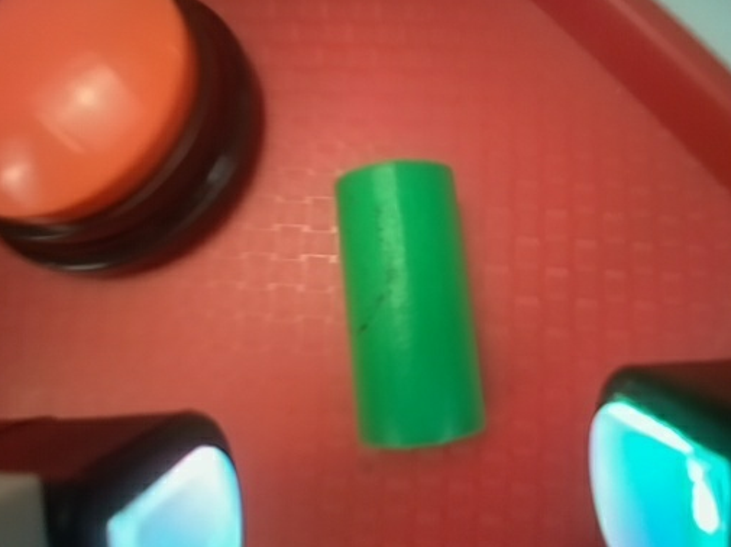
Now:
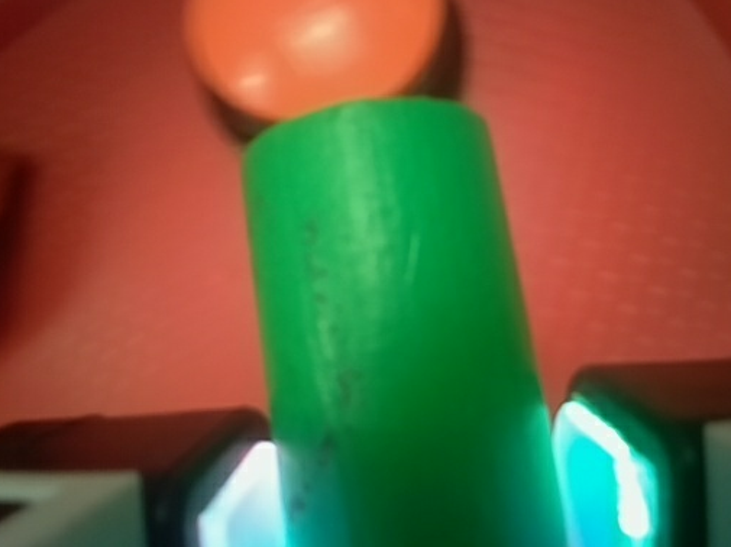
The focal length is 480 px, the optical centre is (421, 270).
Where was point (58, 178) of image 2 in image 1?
out of view
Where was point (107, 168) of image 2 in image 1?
out of view
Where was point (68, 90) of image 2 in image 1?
out of view
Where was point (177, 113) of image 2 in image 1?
out of view
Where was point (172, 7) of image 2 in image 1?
out of view
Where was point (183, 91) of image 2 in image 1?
out of view
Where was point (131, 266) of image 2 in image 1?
out of view
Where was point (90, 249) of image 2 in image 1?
out of view
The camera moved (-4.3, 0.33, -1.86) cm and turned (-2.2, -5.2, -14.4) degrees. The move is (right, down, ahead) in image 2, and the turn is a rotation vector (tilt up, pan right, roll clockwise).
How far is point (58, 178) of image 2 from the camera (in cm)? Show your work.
Match in image 1: out of view, so can't triangulate
Depth by eye ≈ 16.5 cm
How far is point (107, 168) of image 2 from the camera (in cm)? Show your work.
Match in image 1: out of view, so can't triangulate
Depth by eye ≈ 16.4 cm
